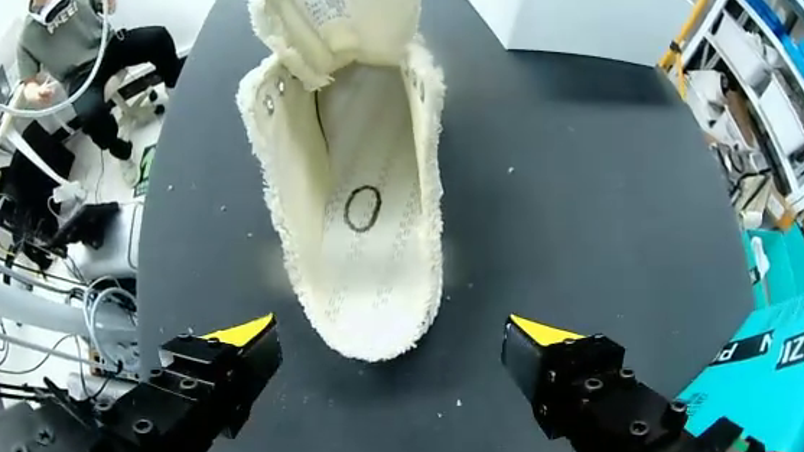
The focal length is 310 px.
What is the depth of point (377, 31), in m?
0.151
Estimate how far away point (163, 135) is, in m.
0.235
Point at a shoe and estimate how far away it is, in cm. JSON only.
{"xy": [350, 162], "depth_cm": 20.7}
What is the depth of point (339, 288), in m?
0.165
